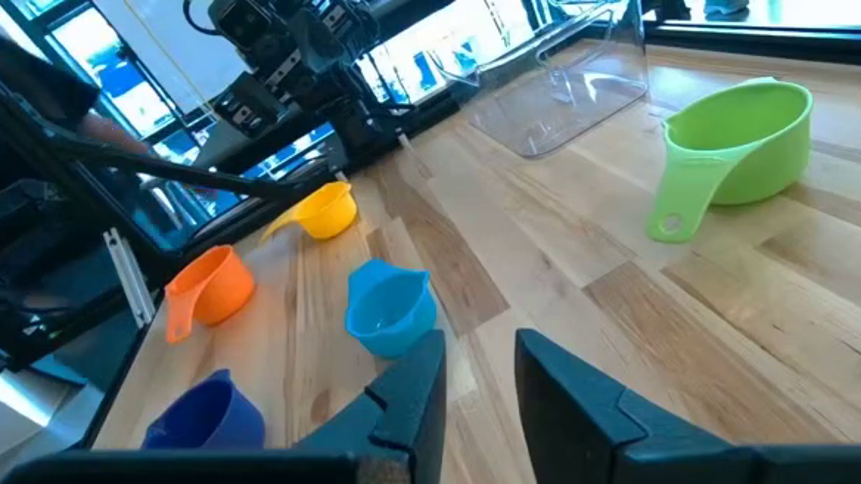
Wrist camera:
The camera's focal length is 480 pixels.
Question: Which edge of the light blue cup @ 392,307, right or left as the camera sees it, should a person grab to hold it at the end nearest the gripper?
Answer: right

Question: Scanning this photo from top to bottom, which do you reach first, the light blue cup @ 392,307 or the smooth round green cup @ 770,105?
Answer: the smooth round green cup

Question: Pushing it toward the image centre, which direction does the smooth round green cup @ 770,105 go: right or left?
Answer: left

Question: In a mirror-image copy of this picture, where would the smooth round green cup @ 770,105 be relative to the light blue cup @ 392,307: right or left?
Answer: left

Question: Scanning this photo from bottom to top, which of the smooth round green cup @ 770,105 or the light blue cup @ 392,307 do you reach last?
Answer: the smooth round green cup

